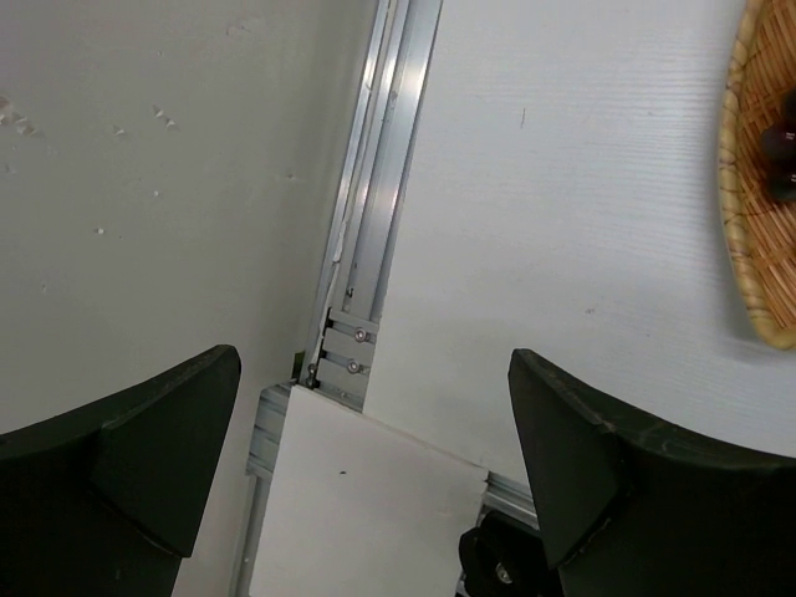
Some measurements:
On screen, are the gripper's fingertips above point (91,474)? Yes.
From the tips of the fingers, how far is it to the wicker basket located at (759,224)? 9.3 inches.
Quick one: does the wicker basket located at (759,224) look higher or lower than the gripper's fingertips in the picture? Higher.
